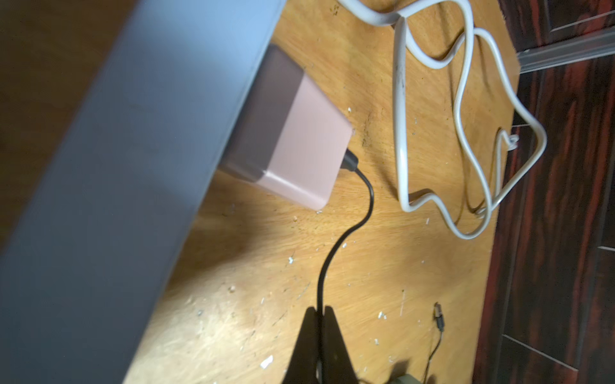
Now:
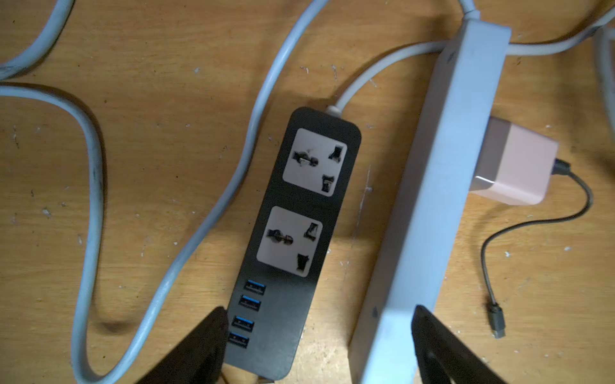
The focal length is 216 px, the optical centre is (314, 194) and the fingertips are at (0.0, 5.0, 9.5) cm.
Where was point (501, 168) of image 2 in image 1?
[278, 149]
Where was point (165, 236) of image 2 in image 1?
out of view
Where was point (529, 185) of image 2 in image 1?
[314, 182]
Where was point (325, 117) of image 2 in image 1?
out of view
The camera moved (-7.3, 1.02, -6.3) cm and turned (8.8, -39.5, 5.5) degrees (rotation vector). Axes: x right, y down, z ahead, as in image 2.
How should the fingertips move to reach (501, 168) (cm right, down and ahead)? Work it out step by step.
Match in image 1: (278, 149)
Lens distortion: small
Corrected for the turn = (278, 149) rotated by (-8.8, 39.5, -5.5) degrees = (435, 177)
Shift in x = 435 - 501 = -66 px
Pixels from centre = 435 - 314 = 121 px
Depth = (focal length × move right - pixels from centre × move ahead) / shift = (216 × (-7.3) - 121 × (-6.3)) / (-66) = (-1576.8 - (-762.3)) / (-66) = -814.5 / (-66) = 12.3 cm
Right of the camera = (x - centre x) × depth / focal length = (501 - 314) × 12.3 / 216 = 10.6 cm
Down from the camera = (y - centre y) × depth / focal length = (168 - 194) × 12.3 / 216 = -1.5 cm
Offset = (right, down, depth) - fingertips = (10.6, -1.5, 12.3) - (0.0, 5.0, 9.5) = (10.6, -6.5, 2.8) cm
Between the fingers? no
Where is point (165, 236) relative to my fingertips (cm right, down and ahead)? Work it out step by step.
Match in image 1: out of view, so can't triangulate
Depth ≈ 16.4 cm
Right of the camera ≈ -11.4 cm
Down from the camera ≈ 3.0 cm
Offset = (right, down, depth) - fingertips = (-11.4, 3.0, 16.4) - (0.0, 5.0, 9.5) = (-11.4, -2.0, 6.9) cm
Between the fingers? no
